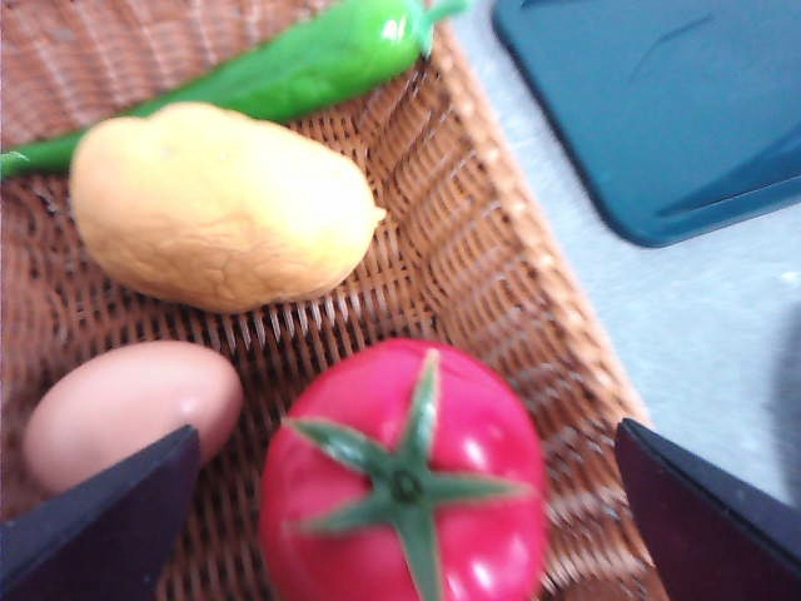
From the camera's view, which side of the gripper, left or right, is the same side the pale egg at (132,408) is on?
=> left
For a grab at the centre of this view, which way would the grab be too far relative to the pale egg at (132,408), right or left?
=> right
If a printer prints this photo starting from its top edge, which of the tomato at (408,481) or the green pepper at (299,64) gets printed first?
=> the green pepper
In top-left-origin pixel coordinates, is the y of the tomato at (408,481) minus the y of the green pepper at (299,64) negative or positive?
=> positive
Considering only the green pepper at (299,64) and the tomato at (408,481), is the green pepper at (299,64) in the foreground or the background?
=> the background
